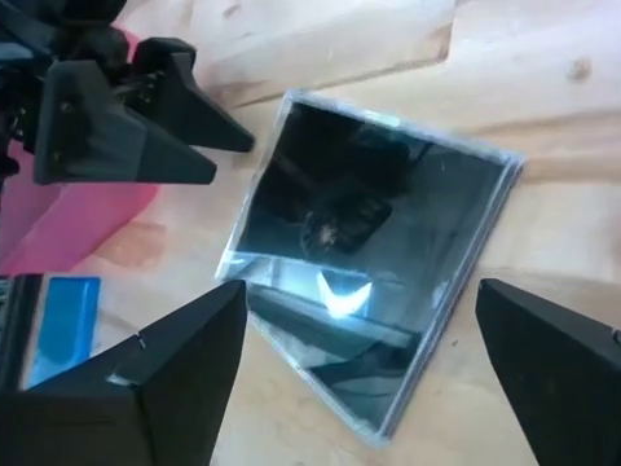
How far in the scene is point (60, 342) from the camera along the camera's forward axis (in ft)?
1.470

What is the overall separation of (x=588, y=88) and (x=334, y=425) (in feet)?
0.561

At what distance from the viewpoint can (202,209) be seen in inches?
12.15

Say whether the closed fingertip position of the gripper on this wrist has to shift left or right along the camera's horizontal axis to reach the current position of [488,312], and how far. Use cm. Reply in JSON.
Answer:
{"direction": "right", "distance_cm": 2.7}

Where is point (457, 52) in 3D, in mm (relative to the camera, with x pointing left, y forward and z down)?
(-63, 177, -78)

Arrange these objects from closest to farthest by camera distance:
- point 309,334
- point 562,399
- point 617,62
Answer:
point 562,399 < point 617,62 < point 309,334

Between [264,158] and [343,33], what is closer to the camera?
[343,33]

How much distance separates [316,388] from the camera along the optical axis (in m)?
0.205

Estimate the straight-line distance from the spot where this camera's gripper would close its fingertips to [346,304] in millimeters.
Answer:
92

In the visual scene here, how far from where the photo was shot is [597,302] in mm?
127

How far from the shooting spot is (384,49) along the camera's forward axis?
0.206 m

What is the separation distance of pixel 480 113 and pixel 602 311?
0.085 m

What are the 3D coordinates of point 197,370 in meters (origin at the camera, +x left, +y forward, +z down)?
(0.020, 0.075, 0.024)

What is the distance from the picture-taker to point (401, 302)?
0.177m

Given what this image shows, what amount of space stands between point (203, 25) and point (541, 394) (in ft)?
1.209

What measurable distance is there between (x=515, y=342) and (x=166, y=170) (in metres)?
0.184

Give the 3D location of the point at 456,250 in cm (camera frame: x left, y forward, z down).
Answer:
(-5.7, 16.3, 0.7)

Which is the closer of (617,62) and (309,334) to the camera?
(617,62)

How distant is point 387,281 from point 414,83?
0.091m

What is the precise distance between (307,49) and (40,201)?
1.375ft

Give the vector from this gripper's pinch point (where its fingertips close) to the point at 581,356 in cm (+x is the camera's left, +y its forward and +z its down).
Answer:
(-2.9, -4.1, 0.3)

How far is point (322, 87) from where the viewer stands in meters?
0.235

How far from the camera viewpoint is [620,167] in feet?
0.420

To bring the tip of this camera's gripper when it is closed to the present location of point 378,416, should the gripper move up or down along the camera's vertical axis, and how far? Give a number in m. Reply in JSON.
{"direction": "down", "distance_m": 0.060}

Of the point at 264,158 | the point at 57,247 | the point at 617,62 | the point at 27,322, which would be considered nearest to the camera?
the point at 617,62

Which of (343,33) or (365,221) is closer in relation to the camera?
(365,221)

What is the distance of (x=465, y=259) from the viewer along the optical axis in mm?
160
